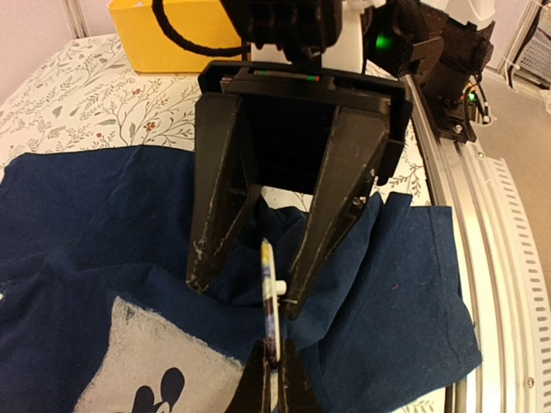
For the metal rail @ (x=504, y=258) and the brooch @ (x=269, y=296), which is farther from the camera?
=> the metal rail
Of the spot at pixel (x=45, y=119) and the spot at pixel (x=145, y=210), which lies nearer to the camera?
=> the spot at pixel (x=145, y=210)
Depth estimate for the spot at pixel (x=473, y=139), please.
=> about 329 millimeters
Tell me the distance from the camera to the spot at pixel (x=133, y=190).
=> about 260 millimeters
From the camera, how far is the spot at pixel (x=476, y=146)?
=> about 327 millimeters
